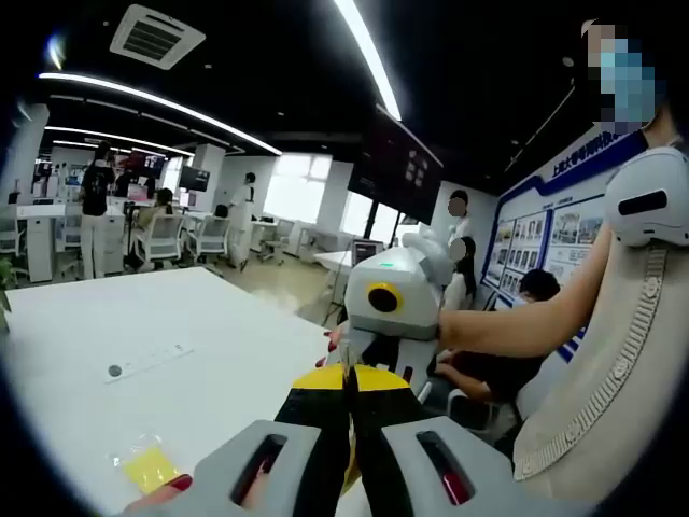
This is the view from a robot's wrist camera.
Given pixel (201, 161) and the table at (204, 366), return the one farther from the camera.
I think pixel (201, 161).
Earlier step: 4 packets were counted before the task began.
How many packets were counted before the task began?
4 packets
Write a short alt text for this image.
A wide-angle view of a gripper over a white table in a busy office with several people in it.
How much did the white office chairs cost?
Can't tell from the photo.
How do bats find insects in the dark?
Many bats make high-pitched calls and listen for the echoes that bounce back from insects.
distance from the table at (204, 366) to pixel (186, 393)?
My estimate is 0.11 metres.
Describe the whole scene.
A gripper with yellow and black jaws is held over a white table, with another white device and a person's arm close by. Behind it is an office with a dark ceiling, strip lights, desks and white chairs, where several people are standing or sitting. A wall on the right has blue and white display panels.
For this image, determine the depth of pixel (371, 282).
0.16 metres.
